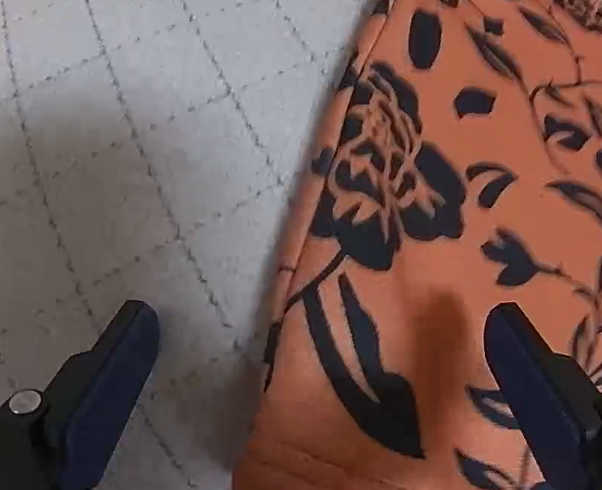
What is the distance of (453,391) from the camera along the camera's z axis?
4.88 inches

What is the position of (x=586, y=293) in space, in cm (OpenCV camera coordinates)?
(10.3, 2.1, 14.4)

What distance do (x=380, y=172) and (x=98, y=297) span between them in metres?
0.092

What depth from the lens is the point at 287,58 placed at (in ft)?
0.507

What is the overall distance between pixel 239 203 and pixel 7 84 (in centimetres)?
9.6

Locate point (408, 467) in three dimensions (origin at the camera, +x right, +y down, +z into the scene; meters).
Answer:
(0.028, 0.062, 0.114)

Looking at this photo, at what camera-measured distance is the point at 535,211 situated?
0.149 m

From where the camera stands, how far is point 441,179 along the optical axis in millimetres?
145

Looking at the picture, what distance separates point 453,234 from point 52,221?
0.124 metres

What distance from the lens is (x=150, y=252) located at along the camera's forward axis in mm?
128

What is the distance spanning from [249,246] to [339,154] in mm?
39

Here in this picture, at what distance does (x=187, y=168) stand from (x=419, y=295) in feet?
0.259

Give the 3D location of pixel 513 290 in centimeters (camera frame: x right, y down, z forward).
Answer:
(6.9, 1.6, 13.8)

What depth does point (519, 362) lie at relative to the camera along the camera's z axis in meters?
0.093

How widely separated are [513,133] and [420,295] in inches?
3.01

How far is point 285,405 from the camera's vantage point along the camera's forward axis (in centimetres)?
11.3

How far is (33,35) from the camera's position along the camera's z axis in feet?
0.453

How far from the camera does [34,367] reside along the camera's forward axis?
11.3 cm
